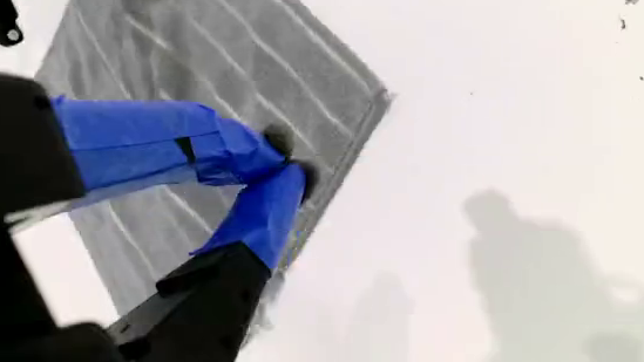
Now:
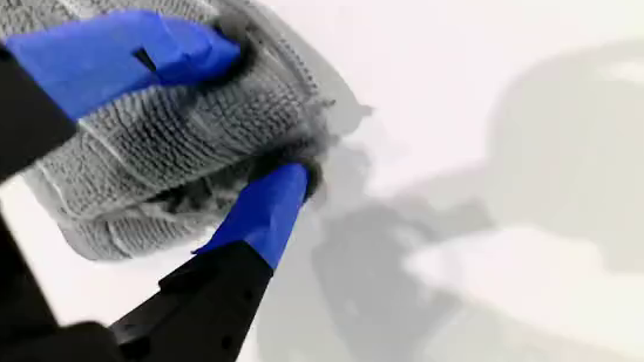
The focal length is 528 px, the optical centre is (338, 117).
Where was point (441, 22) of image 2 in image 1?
[422, 231]
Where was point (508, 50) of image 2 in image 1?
[456, 253]
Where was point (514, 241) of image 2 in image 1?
out of view
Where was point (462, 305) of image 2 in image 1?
out of view
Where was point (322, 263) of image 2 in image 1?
out of view
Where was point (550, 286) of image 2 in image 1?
out of view
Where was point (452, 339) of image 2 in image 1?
out of view
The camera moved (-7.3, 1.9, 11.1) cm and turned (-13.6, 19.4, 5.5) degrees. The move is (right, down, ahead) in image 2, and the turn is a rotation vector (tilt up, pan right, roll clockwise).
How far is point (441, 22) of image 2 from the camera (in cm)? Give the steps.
Match in image 1: (422, 231)
Lens distortion: small
With the camera's turn undone = (422, 231) rotated by (13.6, -19.4, -5.5) degrees = (245, 103)
Disparity in x = 245 − 441 = -196 px
Pixels from centre = 245 − 338 = -93 px
Depth = (focal length × move right − pixels from centre × move ahead) / disparity = (528 × (-7.3) − (-93) × 11.1) / (-196) = (-3854.4 − (-1032.3)) / (-196) = -2822.1 / (-196) = 14.4 cm
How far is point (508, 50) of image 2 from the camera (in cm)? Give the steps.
Match in image 1: (456, 253)
Lens distortion: small
With the camera's turn undone = (456, 253) rotated by (13.6, -19.4, -5.5) degrees = (280, 120)
Disparity in x = 280 − 508 = -228 px
Pixels from centre = 280 − 338 = -58 px
Depth = (focal length × move right − pixels from centre × move ahead) / disparity = (528 × (-7.3) − (-58) × 11.1) / (-228) = (-3854.4 − (-643.8)) / (-228) = -3210.6 / (-228) = 14.1 cm
